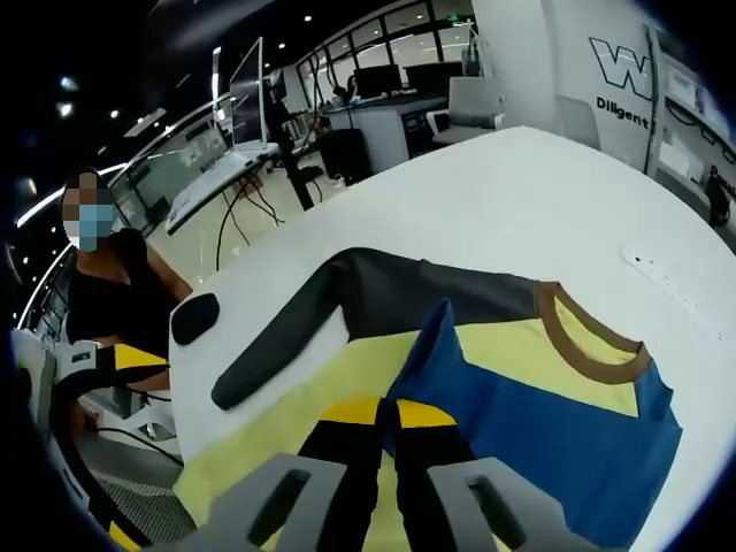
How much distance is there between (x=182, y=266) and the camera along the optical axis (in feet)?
6.644

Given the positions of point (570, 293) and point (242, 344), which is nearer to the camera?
point (570, 293)

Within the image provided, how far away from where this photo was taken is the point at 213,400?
181mm

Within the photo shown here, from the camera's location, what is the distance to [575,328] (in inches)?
6.60

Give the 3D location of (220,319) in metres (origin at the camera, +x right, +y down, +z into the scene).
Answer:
(-0.223, 0.043, 0.279)

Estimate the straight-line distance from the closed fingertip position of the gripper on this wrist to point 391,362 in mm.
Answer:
64

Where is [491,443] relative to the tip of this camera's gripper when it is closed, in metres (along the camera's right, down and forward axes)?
(0.065, 0.053, 0.003)

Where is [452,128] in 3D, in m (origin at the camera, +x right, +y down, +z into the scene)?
(0.583, -1.315, 1.618)

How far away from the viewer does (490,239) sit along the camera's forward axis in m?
0.271

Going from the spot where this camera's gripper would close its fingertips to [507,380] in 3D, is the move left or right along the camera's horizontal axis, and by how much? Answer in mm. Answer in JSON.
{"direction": "right", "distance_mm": 86}

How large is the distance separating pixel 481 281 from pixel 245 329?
0.271 meters

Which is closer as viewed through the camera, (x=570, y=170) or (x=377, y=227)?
(x=377, y=227)

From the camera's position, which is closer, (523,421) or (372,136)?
(523,421)

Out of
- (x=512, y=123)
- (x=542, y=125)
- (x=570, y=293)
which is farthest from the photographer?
(x=512, y=123)

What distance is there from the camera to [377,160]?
6.669ft

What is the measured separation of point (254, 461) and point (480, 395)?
196 mm

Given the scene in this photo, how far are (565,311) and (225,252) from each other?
95.50 inches

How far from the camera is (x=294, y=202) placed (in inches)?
90.81

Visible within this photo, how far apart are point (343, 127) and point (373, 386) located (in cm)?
254.8

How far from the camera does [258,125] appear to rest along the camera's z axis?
0.337 m

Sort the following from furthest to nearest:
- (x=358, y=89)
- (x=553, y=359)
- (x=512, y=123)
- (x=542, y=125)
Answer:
(x=358, y=89) → (x=512, y=123) → (x=542, y=125) → (x=553, y=359)

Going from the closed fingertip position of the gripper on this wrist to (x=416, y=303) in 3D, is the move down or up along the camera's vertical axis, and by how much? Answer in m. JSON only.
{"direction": "up", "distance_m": 0.041}

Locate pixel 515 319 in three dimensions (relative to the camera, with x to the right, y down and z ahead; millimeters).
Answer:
(120, 28, 192)

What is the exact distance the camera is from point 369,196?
1.332 feet

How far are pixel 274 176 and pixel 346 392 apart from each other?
13.200ft

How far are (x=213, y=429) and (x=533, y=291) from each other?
352 millimetres

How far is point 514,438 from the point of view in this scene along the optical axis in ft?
0.418
